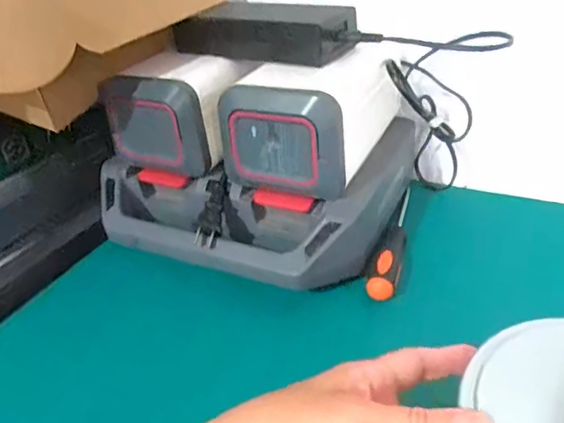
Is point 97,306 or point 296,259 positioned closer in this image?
point 296,259

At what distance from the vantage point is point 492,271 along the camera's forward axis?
45.7 cm

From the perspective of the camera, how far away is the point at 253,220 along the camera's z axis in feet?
1.514

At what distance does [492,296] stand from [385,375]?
0.228 metres

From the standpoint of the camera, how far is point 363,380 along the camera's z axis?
243 millimetres

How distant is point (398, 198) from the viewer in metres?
0.516

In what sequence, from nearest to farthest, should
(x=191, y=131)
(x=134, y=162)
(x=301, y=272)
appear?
(x=301, y=272) → (x=191, y=131) → (x=134, y=162)

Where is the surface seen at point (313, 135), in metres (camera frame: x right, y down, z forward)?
(0.025, -0.059, 0.380)

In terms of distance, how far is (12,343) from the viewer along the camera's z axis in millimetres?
431

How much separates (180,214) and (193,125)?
0.098 m

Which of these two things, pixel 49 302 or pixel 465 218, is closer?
pixel 49 302

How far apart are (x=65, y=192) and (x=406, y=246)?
387 mm

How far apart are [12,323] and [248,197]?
0.235 metres

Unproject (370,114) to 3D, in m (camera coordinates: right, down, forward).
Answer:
(0.087, -0.095, 0.483)

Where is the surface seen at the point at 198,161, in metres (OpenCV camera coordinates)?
(-0.079, -0.047, 0.459)

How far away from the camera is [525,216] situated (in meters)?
0.522

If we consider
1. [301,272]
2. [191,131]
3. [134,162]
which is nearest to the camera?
[301,272]

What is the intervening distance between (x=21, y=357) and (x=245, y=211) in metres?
0.241

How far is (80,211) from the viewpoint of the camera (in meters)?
0.590

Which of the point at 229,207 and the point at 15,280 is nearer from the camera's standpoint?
the point at 229,207

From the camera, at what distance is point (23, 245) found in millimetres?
534

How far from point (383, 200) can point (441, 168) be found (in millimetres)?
147

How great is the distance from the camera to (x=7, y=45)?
1.310 ft
